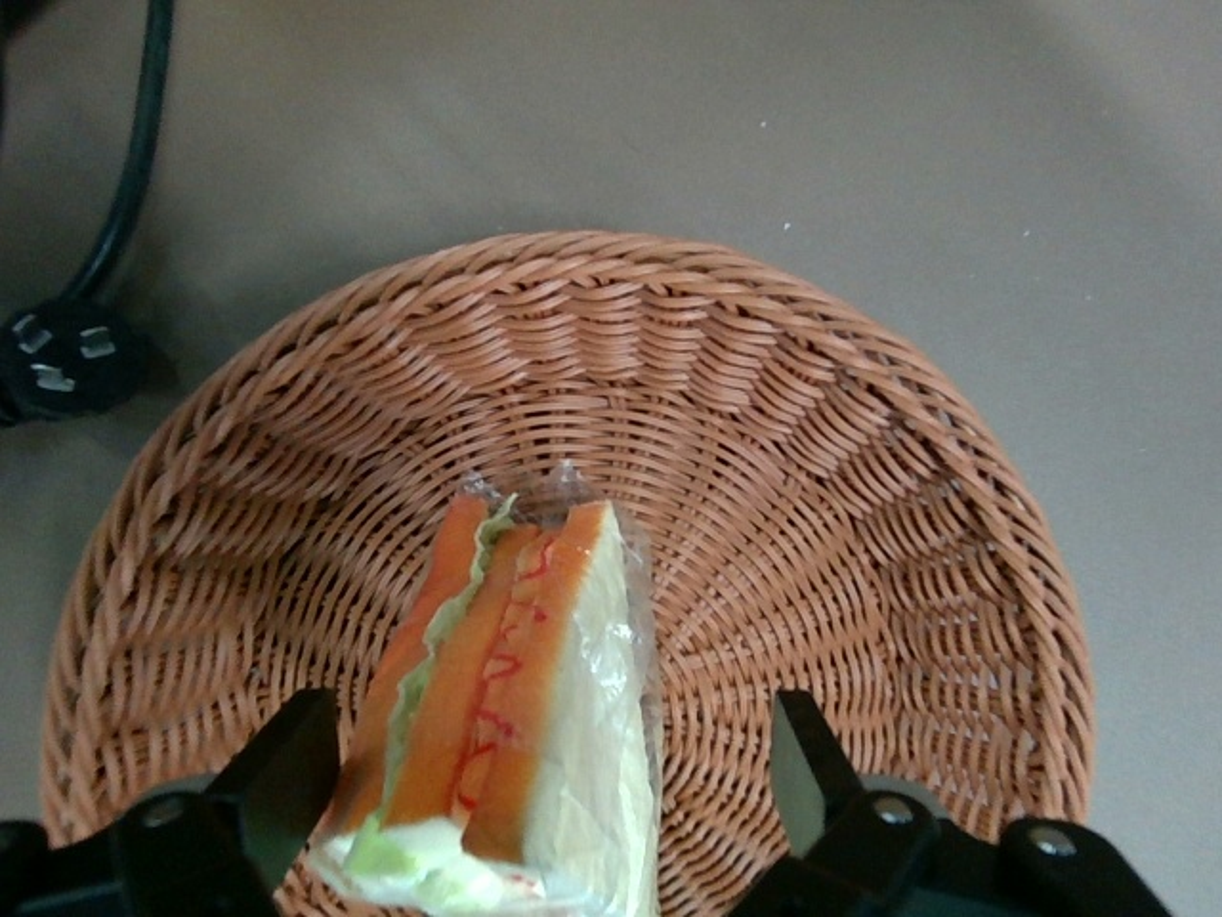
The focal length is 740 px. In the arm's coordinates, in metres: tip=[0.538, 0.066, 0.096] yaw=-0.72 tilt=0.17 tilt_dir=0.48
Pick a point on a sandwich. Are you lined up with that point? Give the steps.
Sandwich: at (506, 719)
Spot straight below the gripper: (561, 705)
Error right in the image ≈ -0.010 m
Error up in the image ≈ 0.004 m
Image right, in the arm's axes = (cos(yaw), sin(yaw)) = (cos(-0.72), sin(-0.72)) = (0.752, -0.659)
Image up, in the arm's axes = (-sin(yaw), cos(yaw)) = (0.659, 0.752)
Move = error right × image right + error up × image up = -0.010 × (0.752, -0.659) + 0.004 × (0.659, 0.752) = (-0.005, 0.010) m
New position = tip + move = (0.538, 0.066) + (-0.005, 0.010) = (0.533, 0.076) m
Length of the move = √((-0.005)² + 0.010²) = 0.011 m
Lined up (within 0.02 m)? 0.011 < 0.02, so yes
